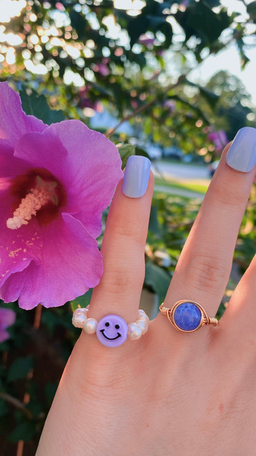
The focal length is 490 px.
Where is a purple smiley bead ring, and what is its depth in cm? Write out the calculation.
Pixel: (111, 326)
Edge pixels: (72, 322), (146, 331)
Size in pixels = sqrt((146 - 72)^2 + (331 - 322)^2) = 75 px
True size ≈ 2.3 cm
Depth = focal length * true size / size in pixels = 490 * 2.3 / 75 = 15.0 cm
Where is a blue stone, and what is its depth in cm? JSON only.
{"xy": [187, 316], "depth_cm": 16.0}
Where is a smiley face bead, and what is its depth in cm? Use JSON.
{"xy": [112, 331], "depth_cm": 15.3}
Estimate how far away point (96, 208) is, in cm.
13.6
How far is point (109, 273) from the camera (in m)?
0.156
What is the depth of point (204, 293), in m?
0.167
